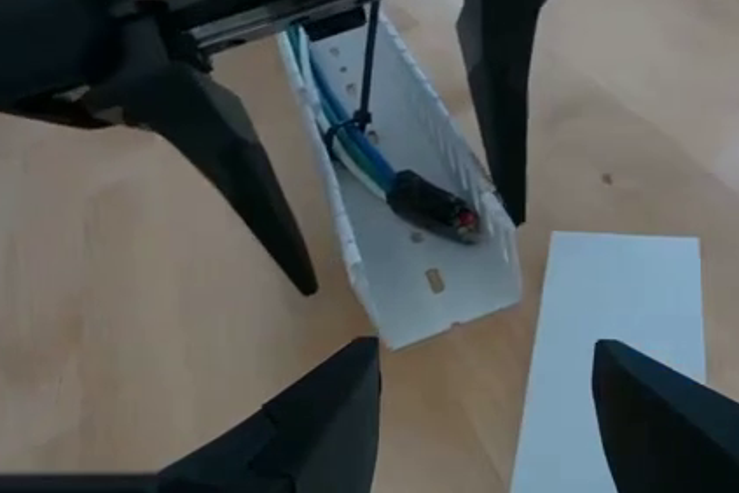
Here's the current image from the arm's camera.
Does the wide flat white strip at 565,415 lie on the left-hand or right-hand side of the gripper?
right
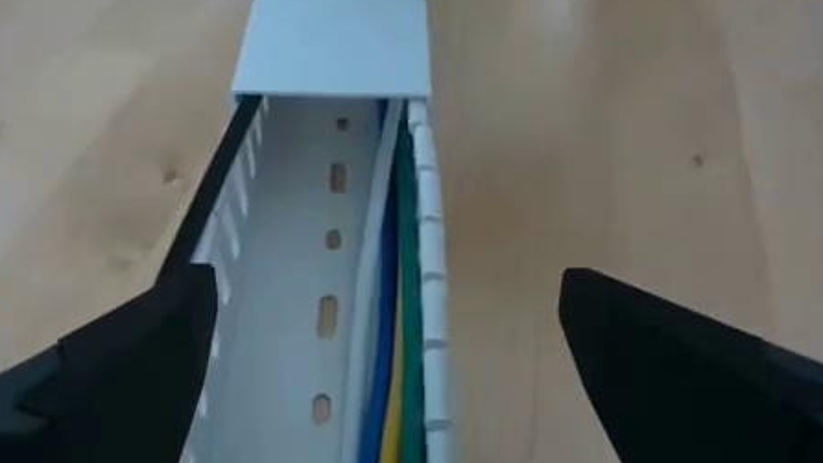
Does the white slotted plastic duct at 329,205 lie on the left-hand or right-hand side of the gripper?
left
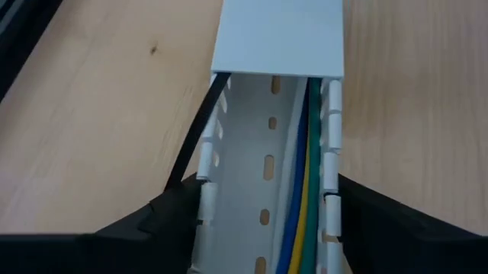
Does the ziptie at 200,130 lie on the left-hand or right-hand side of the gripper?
left
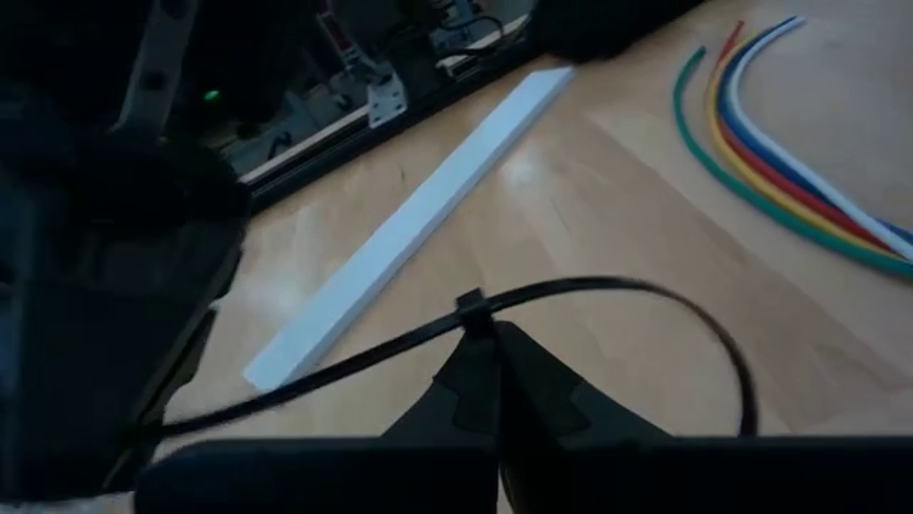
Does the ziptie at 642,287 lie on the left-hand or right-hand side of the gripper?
right
